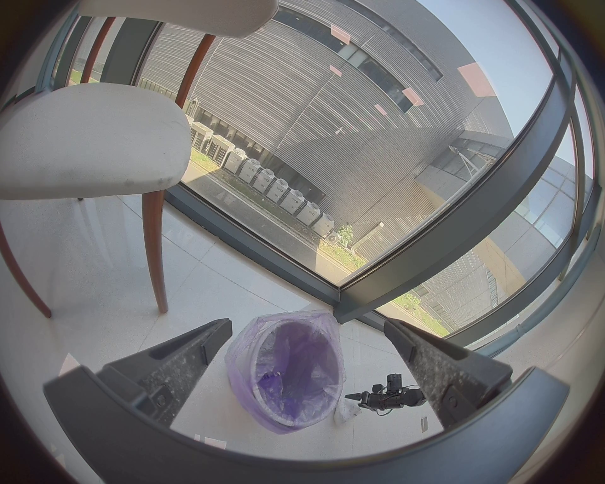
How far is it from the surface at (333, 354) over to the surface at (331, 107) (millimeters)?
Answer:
I get 707 mm.
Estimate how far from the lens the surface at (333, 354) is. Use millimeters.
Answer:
334 mm, roughly.
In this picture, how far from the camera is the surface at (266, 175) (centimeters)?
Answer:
56.4 cm from the camera.
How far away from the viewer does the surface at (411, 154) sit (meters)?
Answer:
The depth is 0.466 m.
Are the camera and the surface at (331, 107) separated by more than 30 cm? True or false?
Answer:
true
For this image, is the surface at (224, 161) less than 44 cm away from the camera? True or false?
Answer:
false
